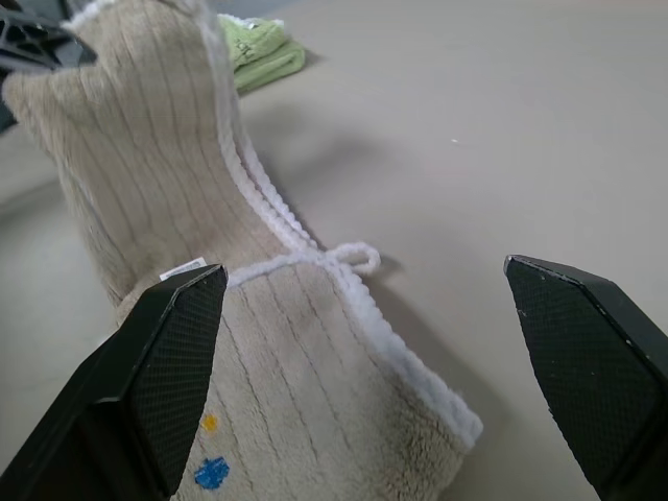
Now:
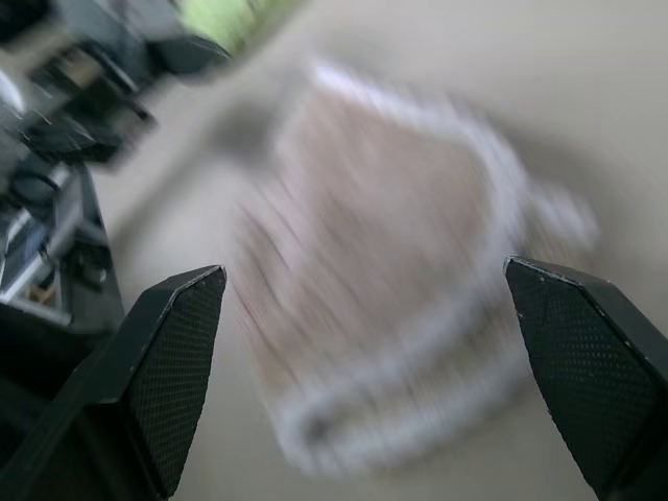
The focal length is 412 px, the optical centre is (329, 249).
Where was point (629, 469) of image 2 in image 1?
on the gripper
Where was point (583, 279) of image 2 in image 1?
on the gripper
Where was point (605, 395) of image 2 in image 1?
on the gripper
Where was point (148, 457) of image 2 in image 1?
on the gripper
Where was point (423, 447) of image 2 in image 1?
out of view
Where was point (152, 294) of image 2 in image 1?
on the gripper
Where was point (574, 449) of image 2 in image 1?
on the gripper
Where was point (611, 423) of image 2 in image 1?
on the gripper
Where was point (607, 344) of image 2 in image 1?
on the gripper
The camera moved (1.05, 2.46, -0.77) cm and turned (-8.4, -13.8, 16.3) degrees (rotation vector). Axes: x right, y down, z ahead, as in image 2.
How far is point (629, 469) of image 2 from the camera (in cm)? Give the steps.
In image 1: it moves with the camera, so can't triangulate
Estimated depth: about 6.2 cm
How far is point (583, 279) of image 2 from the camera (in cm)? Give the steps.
In image 1: it moves with the camera, so can't triangulate
Estimated depth: about 7.6 cm
